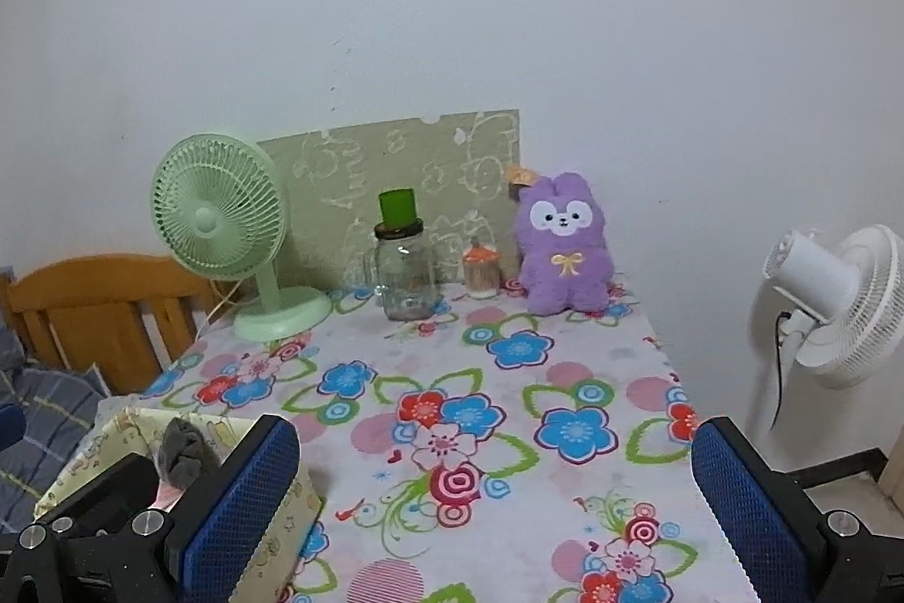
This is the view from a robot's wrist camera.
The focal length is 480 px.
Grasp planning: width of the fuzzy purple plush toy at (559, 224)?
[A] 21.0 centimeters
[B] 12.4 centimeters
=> [B]
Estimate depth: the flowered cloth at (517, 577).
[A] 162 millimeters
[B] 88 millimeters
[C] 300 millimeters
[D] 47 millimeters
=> [C]
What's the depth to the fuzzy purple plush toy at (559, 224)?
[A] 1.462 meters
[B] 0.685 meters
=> [B]
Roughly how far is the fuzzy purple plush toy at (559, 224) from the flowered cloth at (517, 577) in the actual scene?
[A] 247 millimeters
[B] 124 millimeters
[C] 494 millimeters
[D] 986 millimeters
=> [C]
